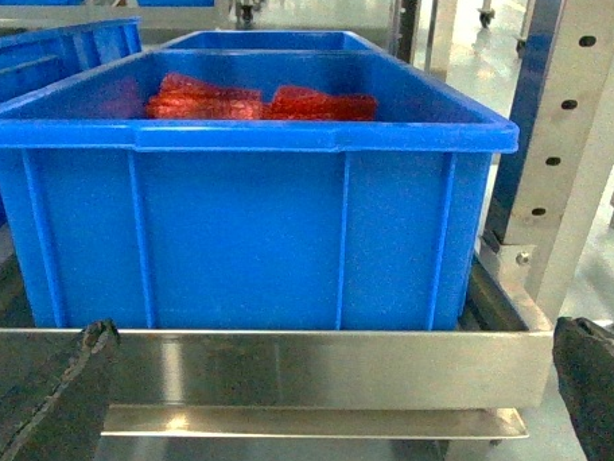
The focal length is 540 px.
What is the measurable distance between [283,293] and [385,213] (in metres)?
0.090

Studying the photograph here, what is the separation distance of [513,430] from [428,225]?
0.595 ft

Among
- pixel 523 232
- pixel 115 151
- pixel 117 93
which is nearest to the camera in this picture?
pixel 115 151

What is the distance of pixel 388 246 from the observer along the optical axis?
36.6 centimetres

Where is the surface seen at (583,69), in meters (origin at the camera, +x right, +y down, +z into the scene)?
(0.217, -0.127, 0.430)

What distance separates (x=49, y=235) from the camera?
0.349 m

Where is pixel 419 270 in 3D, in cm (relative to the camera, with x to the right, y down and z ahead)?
(7.7, 2.7, 37.8)

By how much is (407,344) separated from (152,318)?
0.181m

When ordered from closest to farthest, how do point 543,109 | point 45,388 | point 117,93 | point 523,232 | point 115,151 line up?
point 45,388
point 115,151
point 543,109
point 523,232
point 117,93

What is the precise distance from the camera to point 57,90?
16.85 inches

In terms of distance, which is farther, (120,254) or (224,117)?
(224,117)

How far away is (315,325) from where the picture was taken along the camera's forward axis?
1.284 feet

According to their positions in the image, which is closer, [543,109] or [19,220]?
[19,220]

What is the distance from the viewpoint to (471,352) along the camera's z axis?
0.394m

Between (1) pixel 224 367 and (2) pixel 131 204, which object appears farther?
(1) pixel 224 367

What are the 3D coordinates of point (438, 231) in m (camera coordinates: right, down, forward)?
(0.087, 0.000, 0.364)

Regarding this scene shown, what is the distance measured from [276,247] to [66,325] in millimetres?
164

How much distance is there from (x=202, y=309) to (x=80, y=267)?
8.8 cm

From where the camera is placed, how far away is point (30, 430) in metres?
0.070

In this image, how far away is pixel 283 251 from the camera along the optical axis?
1.188 feet

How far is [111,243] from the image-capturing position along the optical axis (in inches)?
13.98

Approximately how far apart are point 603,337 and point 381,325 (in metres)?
0.303

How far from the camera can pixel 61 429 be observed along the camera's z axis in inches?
3.03
